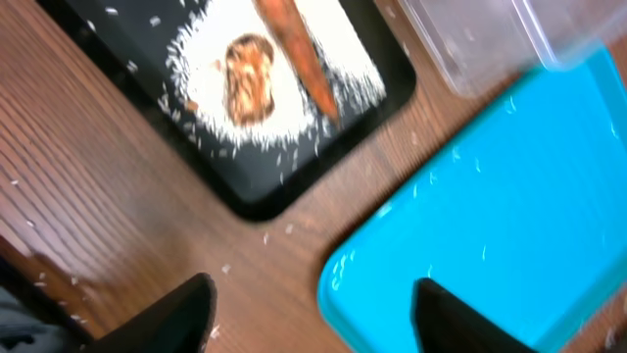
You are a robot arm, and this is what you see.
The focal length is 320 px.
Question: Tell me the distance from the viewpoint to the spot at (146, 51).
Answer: Around 24.1 cm.

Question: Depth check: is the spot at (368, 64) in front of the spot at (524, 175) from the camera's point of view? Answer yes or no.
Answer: Yes.

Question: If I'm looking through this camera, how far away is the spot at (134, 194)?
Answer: Around 25.4 cm.

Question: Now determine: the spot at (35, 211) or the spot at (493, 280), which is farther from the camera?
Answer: The spot at (493, 280).

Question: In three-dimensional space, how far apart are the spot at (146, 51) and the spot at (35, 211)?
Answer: Around 14.6 cm.

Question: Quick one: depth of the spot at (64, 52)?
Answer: Around 22.7 cm.

